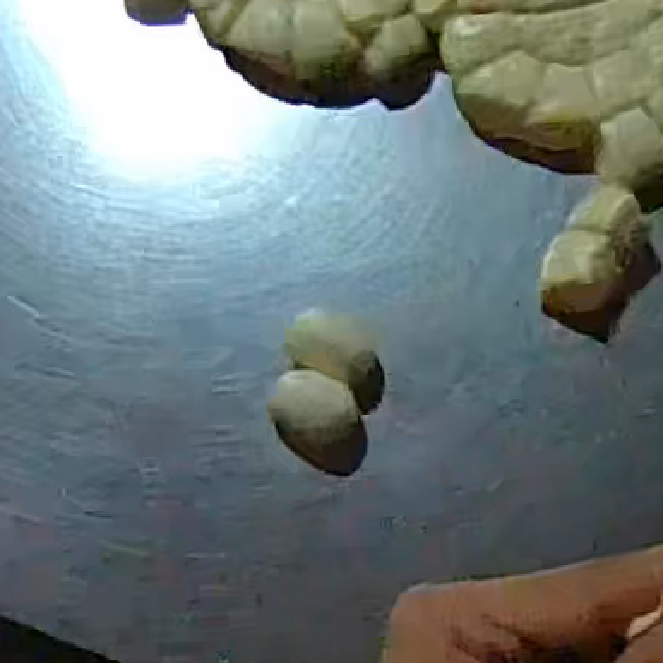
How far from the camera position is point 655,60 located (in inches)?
22.77

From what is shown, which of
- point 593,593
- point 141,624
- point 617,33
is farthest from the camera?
point 617,33

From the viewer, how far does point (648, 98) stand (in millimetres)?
573

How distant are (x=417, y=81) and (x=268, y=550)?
29.0cm

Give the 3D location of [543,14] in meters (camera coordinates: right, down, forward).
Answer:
(0.126, -0.185, 0.596)

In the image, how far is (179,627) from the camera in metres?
0.51

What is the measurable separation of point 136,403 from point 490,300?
0.20m

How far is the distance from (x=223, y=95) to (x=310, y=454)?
227mm

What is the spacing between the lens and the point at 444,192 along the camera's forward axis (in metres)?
0.59

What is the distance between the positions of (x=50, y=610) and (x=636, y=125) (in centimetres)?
41.0

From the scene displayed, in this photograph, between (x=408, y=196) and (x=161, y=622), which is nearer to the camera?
(x=161, y=622)

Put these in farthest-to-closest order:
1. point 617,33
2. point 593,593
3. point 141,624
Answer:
1. point 617,33
2. point 141,624
3. point 593,593

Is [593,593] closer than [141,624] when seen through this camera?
Yes

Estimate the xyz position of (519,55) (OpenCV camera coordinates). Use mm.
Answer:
(111, -159, 590)

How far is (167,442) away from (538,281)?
224mm

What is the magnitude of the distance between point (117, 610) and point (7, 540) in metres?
0.06

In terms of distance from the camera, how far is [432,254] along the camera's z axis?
0.58 metres

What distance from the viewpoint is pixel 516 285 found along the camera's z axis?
569 millimetres

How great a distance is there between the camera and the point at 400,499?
21.15 inches

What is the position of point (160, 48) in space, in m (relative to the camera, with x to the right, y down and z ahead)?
(-0.102, -0.168, 0.630)

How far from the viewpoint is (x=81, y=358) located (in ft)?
1.79

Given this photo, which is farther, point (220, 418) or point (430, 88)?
point (430, 88)

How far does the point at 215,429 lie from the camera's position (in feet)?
1.78
